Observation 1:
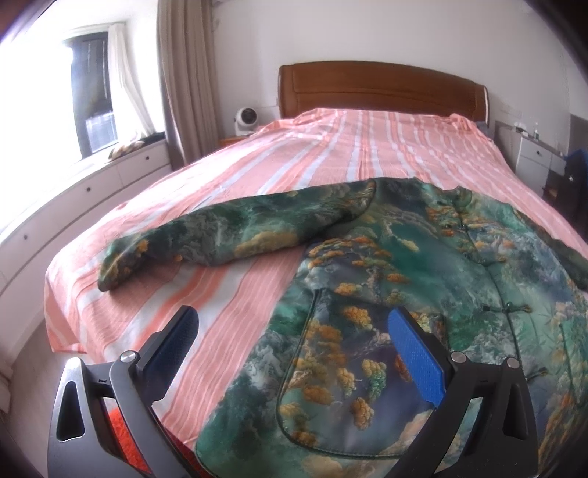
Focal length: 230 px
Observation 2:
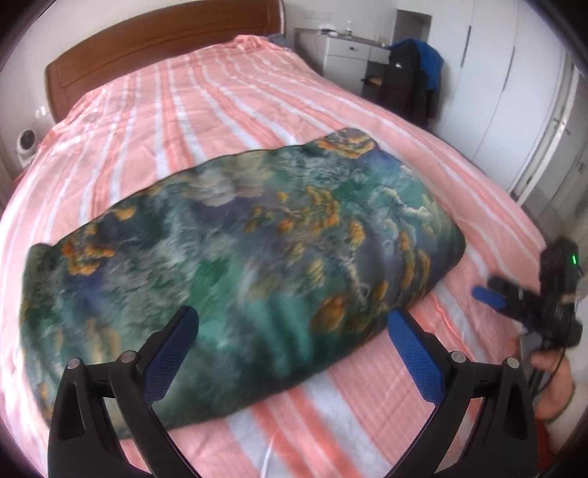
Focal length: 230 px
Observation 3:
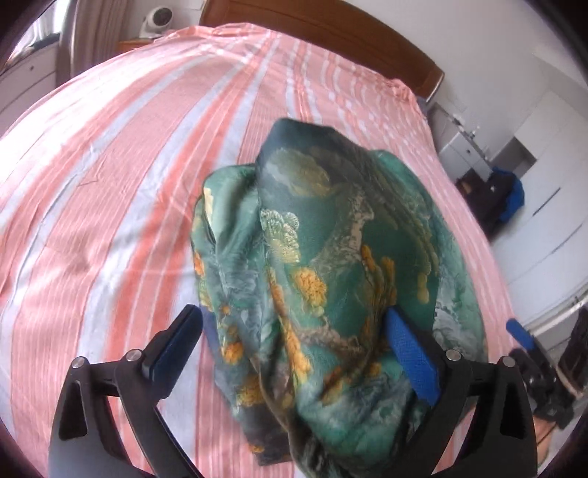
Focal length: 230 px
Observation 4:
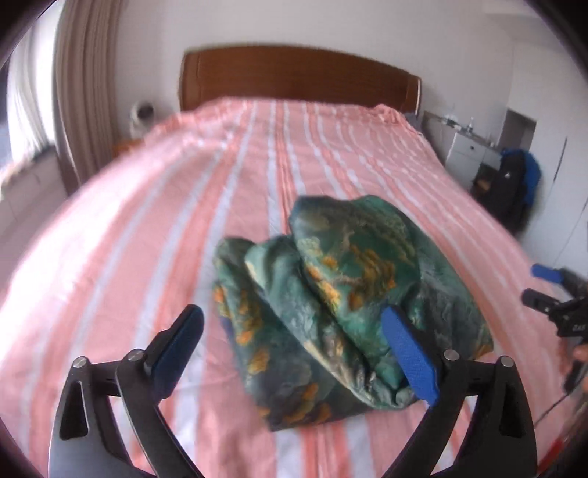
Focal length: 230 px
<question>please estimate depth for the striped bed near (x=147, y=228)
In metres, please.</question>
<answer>0.440</answer>
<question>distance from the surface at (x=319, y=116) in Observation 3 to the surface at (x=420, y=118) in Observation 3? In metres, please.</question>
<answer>1.221</answer>
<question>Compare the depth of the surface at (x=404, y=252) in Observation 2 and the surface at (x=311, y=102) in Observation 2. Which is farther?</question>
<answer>surface at (x=311, y=102) in Observation 2</answer>
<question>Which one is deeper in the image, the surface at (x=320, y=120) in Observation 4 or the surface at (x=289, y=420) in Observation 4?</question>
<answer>surface at (x=320, y=120) in Observation 4</answer>
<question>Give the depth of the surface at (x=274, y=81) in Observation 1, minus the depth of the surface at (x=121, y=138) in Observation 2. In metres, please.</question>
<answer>1.394</answer>
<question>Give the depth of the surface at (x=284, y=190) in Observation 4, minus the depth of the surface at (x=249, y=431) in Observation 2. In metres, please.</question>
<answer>0.469</answer>
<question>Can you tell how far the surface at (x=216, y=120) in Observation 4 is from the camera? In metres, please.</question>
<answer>1.244</answer>
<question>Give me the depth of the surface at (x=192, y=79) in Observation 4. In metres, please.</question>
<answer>1.382</answer>
